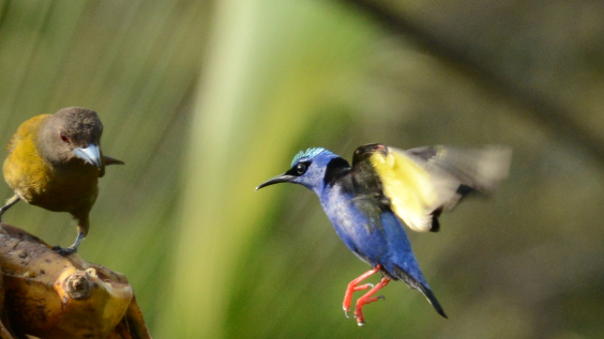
What does the olive green bird at pixel (56, 167) measure across? (Unit: centimetres) Answer in JSON. Answer: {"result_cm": 4.7}
Tell me the distance from the viewpoint to the olive green bird at pixel (56, 167). (Unit: centimetres) Answer in JSON. Answer: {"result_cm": 71.1}
